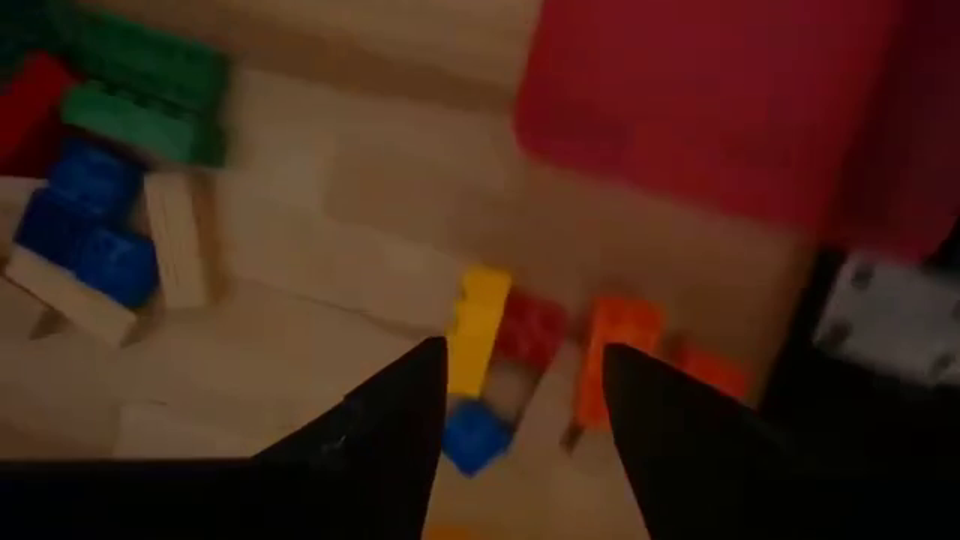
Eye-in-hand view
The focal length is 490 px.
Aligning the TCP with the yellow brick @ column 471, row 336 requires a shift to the left.
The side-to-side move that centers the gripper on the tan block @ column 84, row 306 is 9.0 inches to the left.
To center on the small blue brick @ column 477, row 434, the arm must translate left.
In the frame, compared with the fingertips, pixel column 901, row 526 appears lower.
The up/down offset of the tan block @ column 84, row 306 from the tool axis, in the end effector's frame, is 2.1 inches down.
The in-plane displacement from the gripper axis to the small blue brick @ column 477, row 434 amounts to 0.6 inches to the left and 4.6 inches down.
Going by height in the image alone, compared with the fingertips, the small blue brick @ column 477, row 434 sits lower.
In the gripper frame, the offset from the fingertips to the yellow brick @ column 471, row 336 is 0.7 inches to the left, 2.4 inches down and 4.9 inches forward.
